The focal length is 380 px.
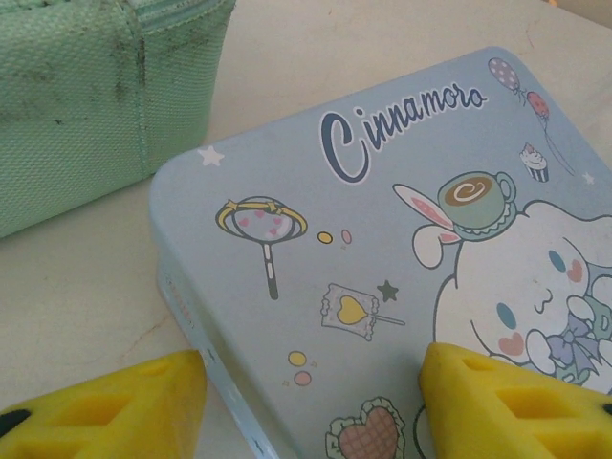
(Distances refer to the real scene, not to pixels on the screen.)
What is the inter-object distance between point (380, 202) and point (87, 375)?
11.8 cm

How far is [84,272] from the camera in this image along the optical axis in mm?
143

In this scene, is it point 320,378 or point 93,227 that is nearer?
point 320,378

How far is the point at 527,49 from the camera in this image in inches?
13.19

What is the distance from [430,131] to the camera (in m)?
0.130

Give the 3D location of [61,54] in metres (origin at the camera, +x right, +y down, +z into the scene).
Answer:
(-0.057, -0.041, 0.087)

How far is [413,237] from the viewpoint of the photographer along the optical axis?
0.110 meters

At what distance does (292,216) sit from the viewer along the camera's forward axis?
9.9 cm

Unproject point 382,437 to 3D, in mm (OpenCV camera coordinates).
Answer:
(17, 47, 85)

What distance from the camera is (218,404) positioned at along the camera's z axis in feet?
0.466

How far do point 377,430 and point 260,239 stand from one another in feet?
0.170

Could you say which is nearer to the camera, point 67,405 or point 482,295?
point 67,405

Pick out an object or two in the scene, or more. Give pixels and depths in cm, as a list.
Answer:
- green fabric pouch (77, 96): 10.0 cm

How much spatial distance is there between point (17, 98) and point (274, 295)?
7.8 centimetres

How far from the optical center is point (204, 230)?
8.9cm

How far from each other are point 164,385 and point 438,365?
5.9 centimetres

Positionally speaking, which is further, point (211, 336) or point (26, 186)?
point (26, 186)

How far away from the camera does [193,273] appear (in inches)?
3.33
